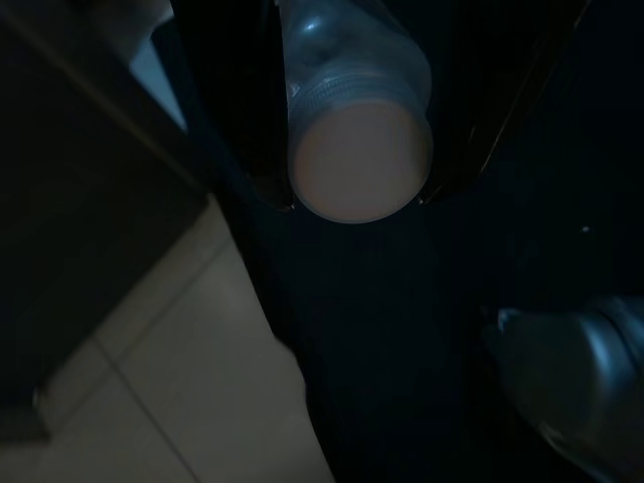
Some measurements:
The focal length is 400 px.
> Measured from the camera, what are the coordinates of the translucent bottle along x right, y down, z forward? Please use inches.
(0.3, -1.3, 2.9)
